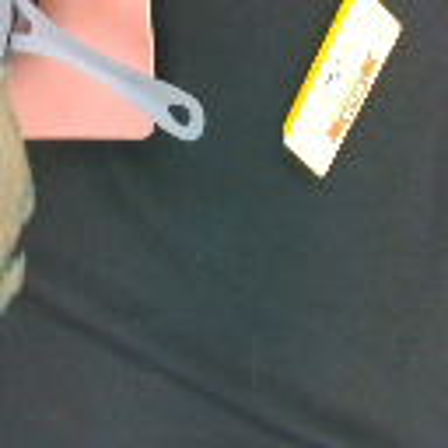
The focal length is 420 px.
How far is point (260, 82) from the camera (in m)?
0.284
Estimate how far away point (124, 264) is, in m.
0.318
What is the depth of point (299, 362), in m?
0.350
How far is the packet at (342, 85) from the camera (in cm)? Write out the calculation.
Physical size ≈ 3.7 cm
Opposite edges: (314, 71), (367, 99)
Size in pixels = √((367 − 314)² + (99 − 71)²) = 60 px
Depth = focal length × physical size / size in pixels = 420 × 3.7 / 60 = 25.9 cm
